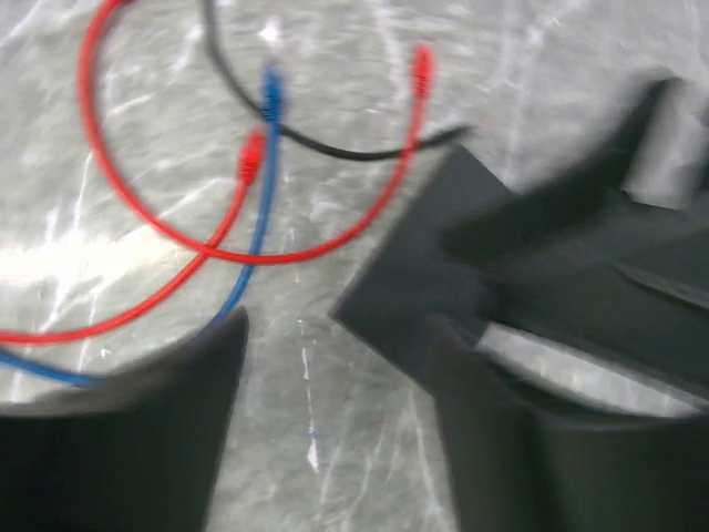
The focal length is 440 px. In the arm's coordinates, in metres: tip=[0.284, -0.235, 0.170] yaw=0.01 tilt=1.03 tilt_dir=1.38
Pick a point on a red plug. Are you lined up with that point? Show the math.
Red plug: pixel (252, 150)
Spot straight below the gripper: (271, 317)
Gap right in the picture ≈ -0.019 m
Gap up in the picture ≈ 0.113 m
Picture right, in the arm's axes = (cos(yaw), sin(yaw)) = (cos(0.01), sin(0.01)) = (1.000, 0.010)
Picture up, in the arm's axes = (-sin(yaw), cos(yaw)) = (-0.010, 1.000)
Move = gap right × picture right + gap up × picture up = -0.019 × (1.000, 0.010) + 0.113 × (-0.010, 1.000) = (-0.020, 0.113) m
Goal = tip + move = (0.284, -0.235) + (-0.020, 0.113) = (0.264, -0.122) m
Distance to move = √((-0.020)² + 0.113²) = 0.115 m
Lined up (within 0.02 m)? 0.115 ≥ 0.02, so no
